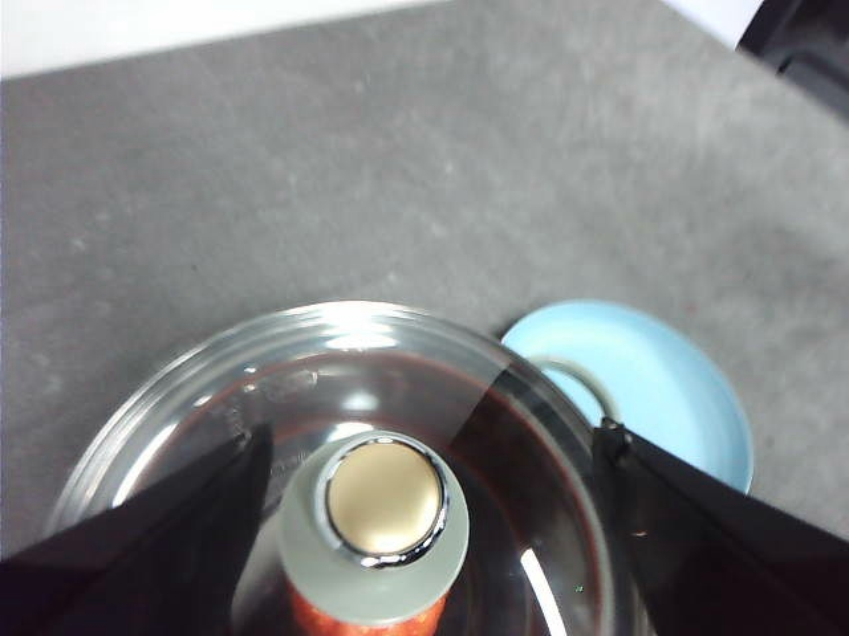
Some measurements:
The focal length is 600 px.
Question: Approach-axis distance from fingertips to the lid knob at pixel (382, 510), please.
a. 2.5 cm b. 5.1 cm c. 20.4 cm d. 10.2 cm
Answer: b.

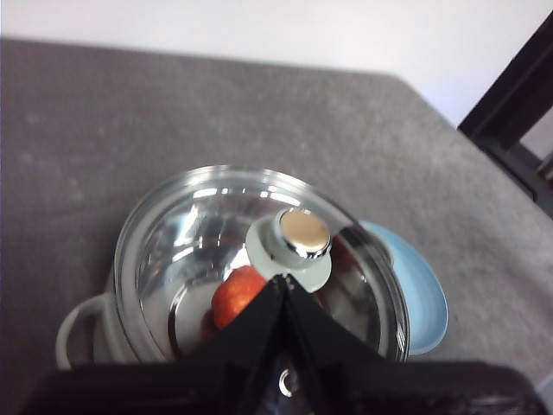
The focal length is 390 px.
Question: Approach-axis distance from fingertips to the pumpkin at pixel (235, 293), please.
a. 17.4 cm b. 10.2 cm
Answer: a.

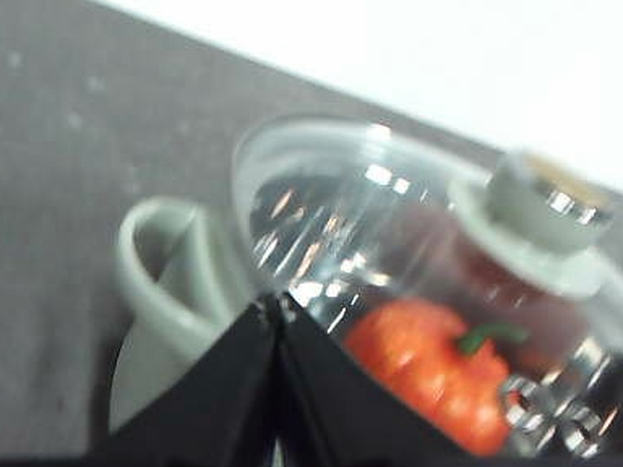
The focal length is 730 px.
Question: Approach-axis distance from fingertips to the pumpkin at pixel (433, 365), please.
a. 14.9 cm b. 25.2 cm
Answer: a.

